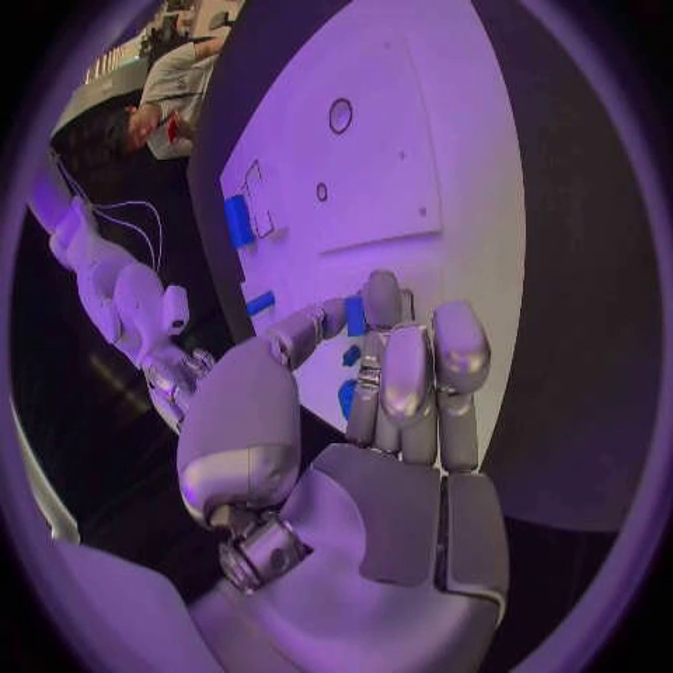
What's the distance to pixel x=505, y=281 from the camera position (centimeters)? 8.8 cm.
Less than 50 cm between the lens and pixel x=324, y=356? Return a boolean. True
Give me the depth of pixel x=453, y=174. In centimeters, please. 8.5 cm.
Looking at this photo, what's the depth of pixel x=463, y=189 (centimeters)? 8.6 cm.
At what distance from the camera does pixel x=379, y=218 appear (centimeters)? 12.4 cm.
